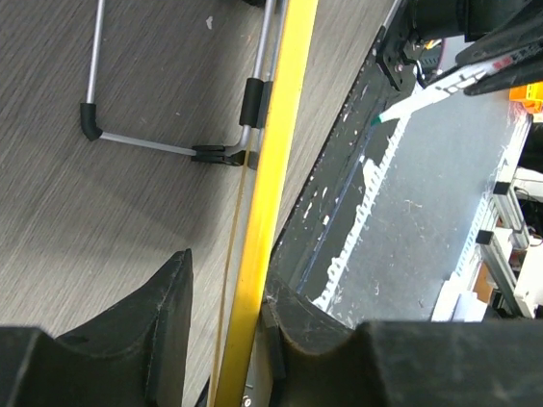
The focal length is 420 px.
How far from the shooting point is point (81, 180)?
28.2 centimetres

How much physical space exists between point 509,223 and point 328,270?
0.638 meters

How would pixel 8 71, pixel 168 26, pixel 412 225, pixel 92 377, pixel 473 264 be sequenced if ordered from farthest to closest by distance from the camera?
pixel 473 264
pixel 412 225
pixel 168 26
pixel 8 71
pixel 92 377

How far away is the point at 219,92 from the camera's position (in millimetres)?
362

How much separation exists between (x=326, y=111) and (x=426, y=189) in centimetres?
28.4

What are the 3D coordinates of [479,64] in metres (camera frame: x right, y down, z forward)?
(0.113, -0.076, 0.243)

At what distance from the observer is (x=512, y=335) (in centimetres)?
3.6

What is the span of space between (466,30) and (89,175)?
0.467m

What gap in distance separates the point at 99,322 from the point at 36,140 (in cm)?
22.2

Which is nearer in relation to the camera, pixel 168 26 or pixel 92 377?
pixel 92 377

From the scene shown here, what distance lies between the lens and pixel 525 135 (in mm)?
1010

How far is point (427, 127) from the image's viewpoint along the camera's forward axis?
65.6 cm

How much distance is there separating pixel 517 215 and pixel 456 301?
0.287 meters

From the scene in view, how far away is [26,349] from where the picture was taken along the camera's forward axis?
0.030 m

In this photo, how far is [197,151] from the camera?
34.9 cm

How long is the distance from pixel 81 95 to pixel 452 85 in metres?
0.233

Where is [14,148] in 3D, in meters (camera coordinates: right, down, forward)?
(-0.163, -0.035, 0.248)

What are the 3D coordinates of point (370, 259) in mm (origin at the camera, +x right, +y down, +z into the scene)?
(132, 76, 583)

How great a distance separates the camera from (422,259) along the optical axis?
2.294 ft

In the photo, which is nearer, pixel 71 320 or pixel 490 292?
pixel 71 320

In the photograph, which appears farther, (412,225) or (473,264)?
(473,264)

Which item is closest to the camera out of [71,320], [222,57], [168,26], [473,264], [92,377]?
[92,377]

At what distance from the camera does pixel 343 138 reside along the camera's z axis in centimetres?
50.3
